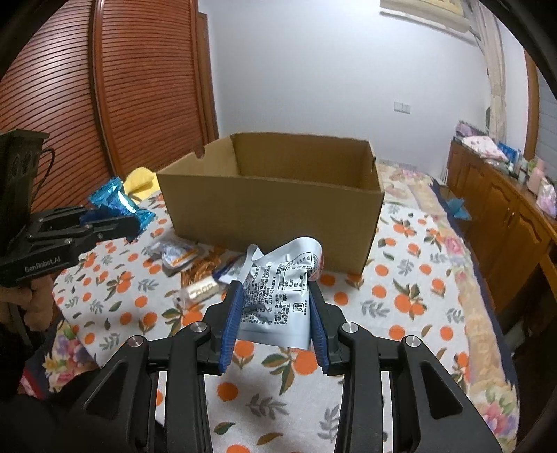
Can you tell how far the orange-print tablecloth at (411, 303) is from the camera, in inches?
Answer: Relative to the camera, the orange-print tablecloth at (411, 303) sits at a depth of 8.6 inches.
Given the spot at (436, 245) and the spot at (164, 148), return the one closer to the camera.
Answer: Out of the spot at (436, 245) and the spot at (164, 148), closest to the camera is the spot at (436, 245).
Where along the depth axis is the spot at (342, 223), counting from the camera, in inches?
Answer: The estimated depth of the spot at (342, 223) from the camera is 8.9 inches.
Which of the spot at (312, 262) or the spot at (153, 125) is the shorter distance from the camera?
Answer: From the camera's viewpoint, the closer of the spot at (312, 262) and the spot at (153, 125) is the spot at (312, 262).
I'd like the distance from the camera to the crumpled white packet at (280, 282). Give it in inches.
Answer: The crumpled white packet at (280, 282) is at a depth of 4.3 inches.
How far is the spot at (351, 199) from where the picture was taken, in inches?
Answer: The spot at (351, 199) is at a depth of 8.1 inches.
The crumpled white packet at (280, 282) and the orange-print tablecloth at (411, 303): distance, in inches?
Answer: Measured in 3D, the distance from the crumpled white packet at (280, 282) to the orange-print tablecloth at (411, 303) is 8.3 inches.
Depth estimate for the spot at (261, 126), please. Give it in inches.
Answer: The spot at (261, 126) lies at roughly 82.8 inches from the camera.
